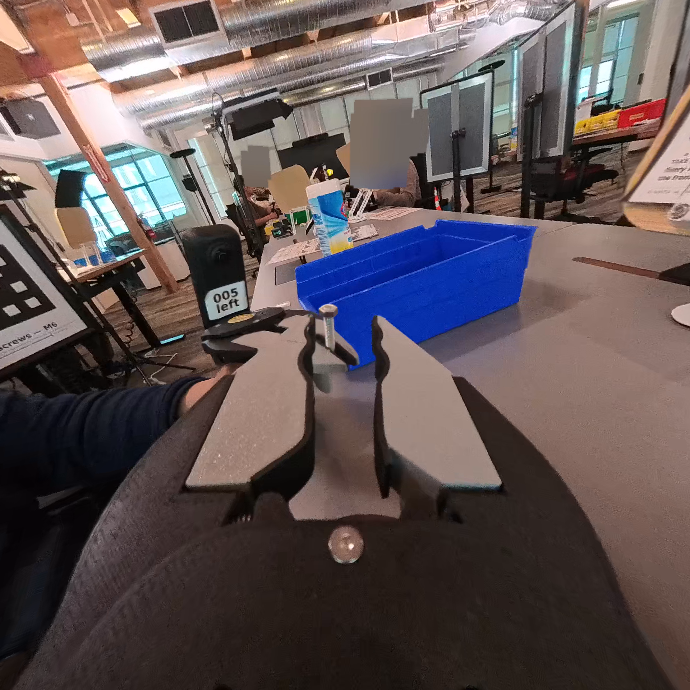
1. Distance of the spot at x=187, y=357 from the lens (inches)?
97.4 inches
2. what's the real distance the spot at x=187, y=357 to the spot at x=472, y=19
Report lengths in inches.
282.1 inches
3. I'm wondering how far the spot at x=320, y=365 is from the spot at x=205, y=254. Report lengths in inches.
5.8 inches
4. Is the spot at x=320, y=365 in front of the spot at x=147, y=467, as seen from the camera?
no
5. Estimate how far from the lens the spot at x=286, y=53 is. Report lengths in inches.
180.4 inches
